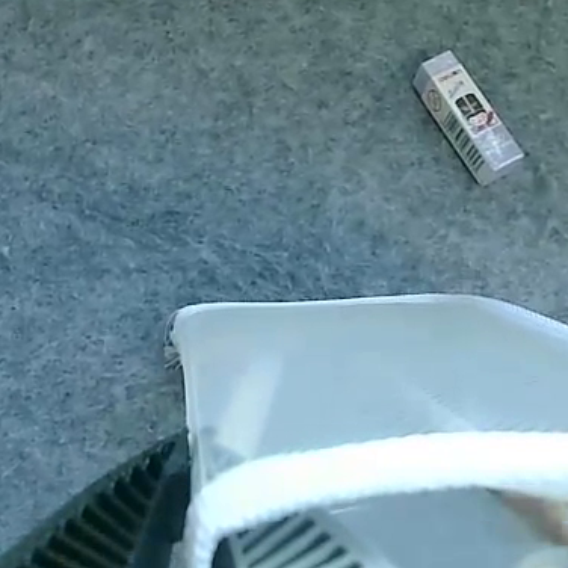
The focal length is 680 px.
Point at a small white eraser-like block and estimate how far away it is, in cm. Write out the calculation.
Pixel: (469, 117)
Opposite edges: (425, 60), (505, 172)
Size in the image = √((505 - 425)² + (172 - 60)²) = 138 px
True size ≈ 6.1 cm
Distance from the camera = focal length · true size / size in the image = 680 · 6.1 / 138 = 30.1 cm
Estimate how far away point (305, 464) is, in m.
0.104
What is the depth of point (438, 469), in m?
0.103
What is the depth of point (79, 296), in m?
0.292
